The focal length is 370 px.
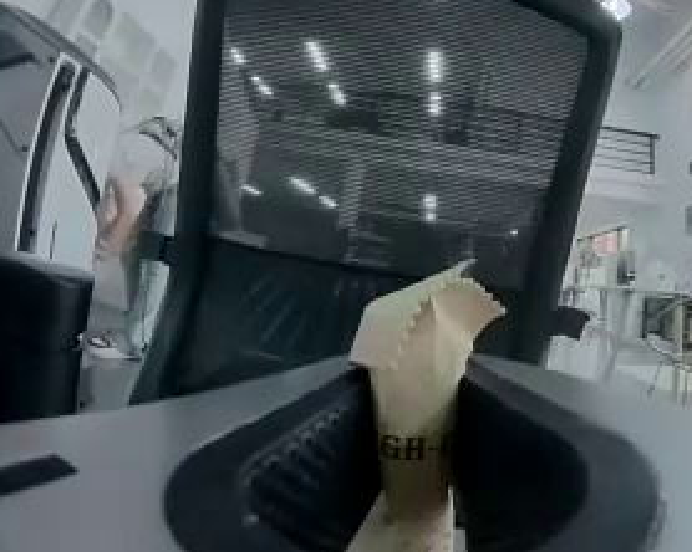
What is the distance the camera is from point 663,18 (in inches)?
138.45

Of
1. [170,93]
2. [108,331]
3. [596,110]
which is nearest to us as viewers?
[596,110]

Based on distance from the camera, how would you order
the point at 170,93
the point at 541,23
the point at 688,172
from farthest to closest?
1. the point at 688,172
2. the point at 170,93
3. the point at 541,23

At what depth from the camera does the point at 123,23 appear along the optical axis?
2000 mm

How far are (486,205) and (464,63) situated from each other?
152mm

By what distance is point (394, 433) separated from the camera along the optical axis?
96 millimetres

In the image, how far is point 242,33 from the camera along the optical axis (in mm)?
353

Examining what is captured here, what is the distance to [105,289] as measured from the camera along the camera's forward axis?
1.815 meters

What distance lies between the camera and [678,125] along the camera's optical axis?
407.1cm

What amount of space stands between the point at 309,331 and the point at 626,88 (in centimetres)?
719.0

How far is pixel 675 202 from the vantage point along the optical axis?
169.32 inches

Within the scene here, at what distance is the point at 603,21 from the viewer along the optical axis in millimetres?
260

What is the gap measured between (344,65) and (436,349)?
1.106ft

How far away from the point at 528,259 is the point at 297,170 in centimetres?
27.8

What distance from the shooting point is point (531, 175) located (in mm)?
356

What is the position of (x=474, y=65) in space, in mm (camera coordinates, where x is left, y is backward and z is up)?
(-122, -312, 203)

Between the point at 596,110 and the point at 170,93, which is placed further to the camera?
the point at 170,93

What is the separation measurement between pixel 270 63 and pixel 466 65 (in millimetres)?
209

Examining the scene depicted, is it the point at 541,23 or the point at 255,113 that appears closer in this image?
the point at 541,23

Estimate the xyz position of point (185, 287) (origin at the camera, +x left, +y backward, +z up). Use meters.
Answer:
(0.195, -0.466, -0.019)

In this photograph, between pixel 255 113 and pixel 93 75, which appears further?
pixel 93 75

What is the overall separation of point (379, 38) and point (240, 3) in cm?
16.5

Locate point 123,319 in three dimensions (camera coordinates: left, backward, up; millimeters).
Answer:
(1066, -1790, -246)
